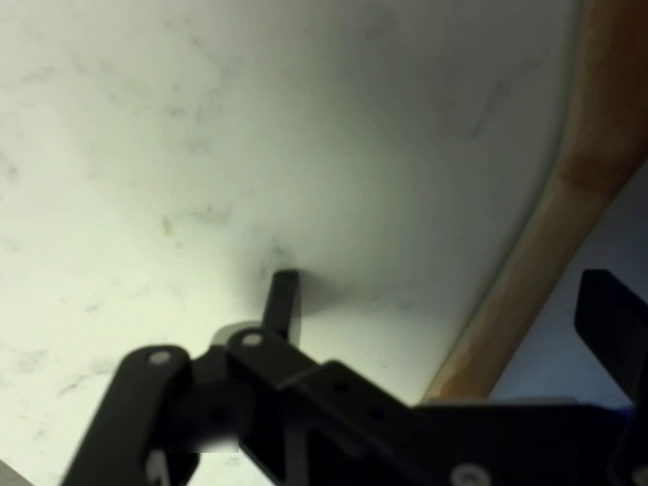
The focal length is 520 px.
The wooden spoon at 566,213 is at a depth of 16 cm.
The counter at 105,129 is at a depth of 12 cm.
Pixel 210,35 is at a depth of 12 cm.
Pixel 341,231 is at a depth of 15 cm.
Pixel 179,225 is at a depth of 14 cm.
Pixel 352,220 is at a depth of 15 cm.
